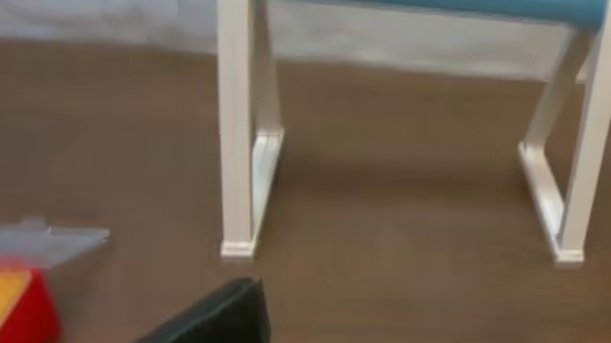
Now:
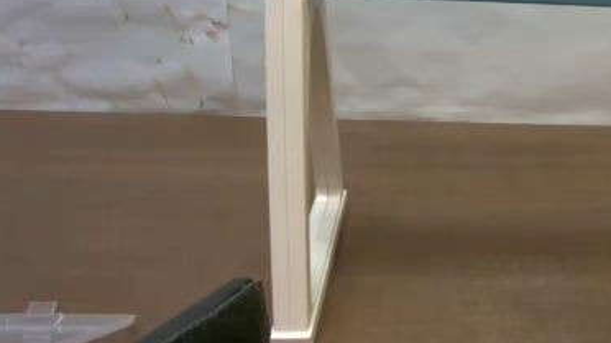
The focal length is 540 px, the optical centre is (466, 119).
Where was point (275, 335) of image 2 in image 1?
[226, 249]
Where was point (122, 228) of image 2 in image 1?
[89, 156]
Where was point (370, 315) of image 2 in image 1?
[300, 235]
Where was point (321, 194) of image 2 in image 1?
[261, 137]
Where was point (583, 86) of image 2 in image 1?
[498, 43]
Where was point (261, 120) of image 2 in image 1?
[207, 56]
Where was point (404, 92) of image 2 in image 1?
[339, 39]
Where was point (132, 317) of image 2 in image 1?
[107, 231]
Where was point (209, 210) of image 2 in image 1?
[164, 143]
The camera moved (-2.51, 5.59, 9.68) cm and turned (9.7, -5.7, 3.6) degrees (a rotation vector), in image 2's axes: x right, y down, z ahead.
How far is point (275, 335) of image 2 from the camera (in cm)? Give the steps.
In image 1: (226, 249)
Lens distortion: small
Corrected for the turn = (226, 249) rotated by (-9.7, 5.7, -3.6) degrees = (288, 357)
Parallax in y = 357 − 335 = 22 px
Pixels from centre = 357 − 119 = 238 px
Depth = (focal length × move down − pixels from centre × move ahead) ÷ parallax = (540 × 5.59 − 238 × 9.68) ÷ 22 = (3018.6 − 2303.84) ÷ 22 = 714.76 ÷ 22 = 32.5 cm
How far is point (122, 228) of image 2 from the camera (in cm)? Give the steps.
In image 1: (89, 156)
Lens distortion: small
Corrected for the turn = (89, 156) rotated by (-9.7, 5.7, -3.6) degrees = (160, 266)
Parallax in x = 160 − 122 = 38 px
Pixels from centre = 160 − 466 = -306 px
Depth = (focal length × move right − pixels from centre × move ahead) ÷ parallax = (540 × (-2.51) − (-306) × 9.68) ÷ 38 = (-1355.4 − (-2962.08)) ÷ 38 = 1606.68 ÷ 38 = 42.3 cm
